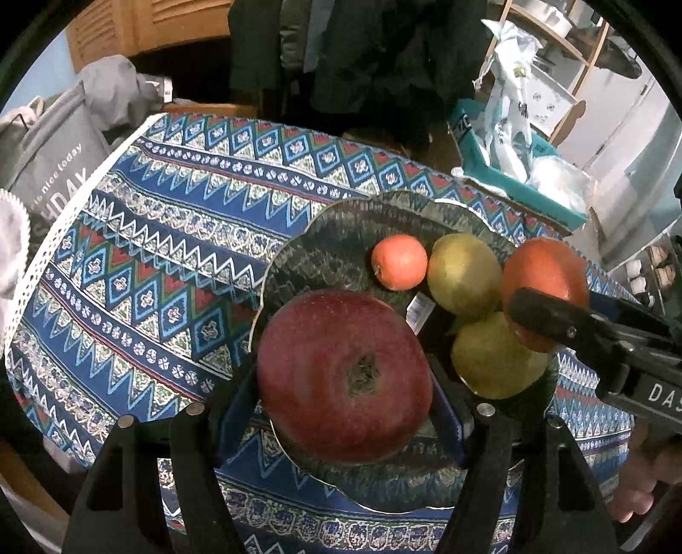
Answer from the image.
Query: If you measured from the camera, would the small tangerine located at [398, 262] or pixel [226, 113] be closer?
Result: The small tangerine located at [398, 262]
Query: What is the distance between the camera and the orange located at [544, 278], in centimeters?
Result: Approx. 10 centimeters
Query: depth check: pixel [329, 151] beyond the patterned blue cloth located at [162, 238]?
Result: Yes
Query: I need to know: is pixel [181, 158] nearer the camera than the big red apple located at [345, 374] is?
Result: No
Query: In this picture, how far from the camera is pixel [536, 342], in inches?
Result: Approx. 4 inches
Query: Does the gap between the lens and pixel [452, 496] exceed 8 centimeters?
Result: Yes
